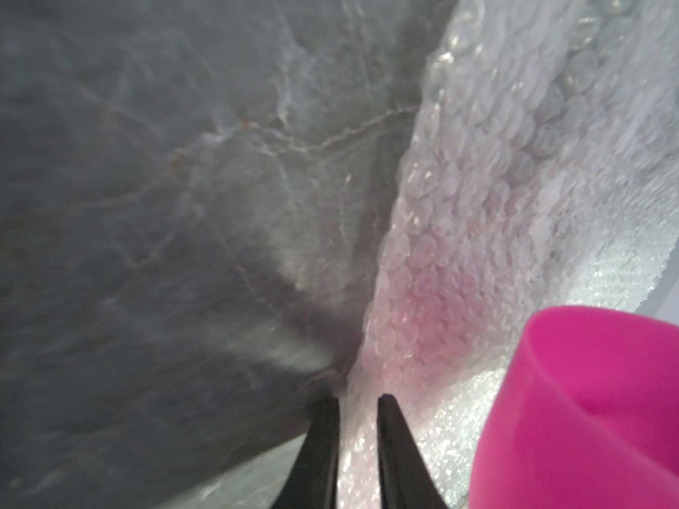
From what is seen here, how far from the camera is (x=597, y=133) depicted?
10.1cm

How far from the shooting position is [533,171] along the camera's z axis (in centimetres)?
9.0

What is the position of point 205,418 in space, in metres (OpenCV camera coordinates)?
(-0.033, 0.038, 0.072)

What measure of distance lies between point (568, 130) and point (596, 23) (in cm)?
2.7

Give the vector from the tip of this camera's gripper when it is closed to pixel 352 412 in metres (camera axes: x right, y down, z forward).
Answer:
(0.001, 0.004, 0.008)

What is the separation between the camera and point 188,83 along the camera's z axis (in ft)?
0.15

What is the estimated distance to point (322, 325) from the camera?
79 millimetres

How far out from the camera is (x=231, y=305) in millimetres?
63

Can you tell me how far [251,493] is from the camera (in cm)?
9.3

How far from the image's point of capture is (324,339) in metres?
0.08

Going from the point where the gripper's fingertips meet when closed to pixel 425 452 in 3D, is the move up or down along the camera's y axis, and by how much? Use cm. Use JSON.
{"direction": "down", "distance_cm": 5.1}

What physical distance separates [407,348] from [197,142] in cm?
8.8

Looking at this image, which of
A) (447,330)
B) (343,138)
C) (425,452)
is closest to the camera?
(343,138)

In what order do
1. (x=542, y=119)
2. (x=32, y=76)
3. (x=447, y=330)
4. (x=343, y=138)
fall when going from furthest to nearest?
(x=447, y=330) > (x=542, y=119) > (x=343, y=138) > (x=32, y=76)

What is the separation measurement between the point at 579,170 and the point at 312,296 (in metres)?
0.11

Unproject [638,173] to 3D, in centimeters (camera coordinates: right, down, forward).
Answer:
(15.5, -3.9, 14.0)

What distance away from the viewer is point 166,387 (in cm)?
6.3

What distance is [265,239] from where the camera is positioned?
0.199 ft

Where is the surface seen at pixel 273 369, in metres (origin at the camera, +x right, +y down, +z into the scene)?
(-0.017, 0.028, 0.077)

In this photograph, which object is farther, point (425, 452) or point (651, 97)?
point (425, 452)

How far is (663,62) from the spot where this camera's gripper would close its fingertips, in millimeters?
172

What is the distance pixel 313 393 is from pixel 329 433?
0.01 meters

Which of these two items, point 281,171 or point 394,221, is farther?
point 394,221

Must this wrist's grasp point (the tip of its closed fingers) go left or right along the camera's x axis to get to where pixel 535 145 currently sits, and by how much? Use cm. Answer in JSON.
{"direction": "right", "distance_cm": 5.6}

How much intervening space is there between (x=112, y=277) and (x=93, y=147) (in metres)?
0.02

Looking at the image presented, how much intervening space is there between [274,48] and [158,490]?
0.319 ft
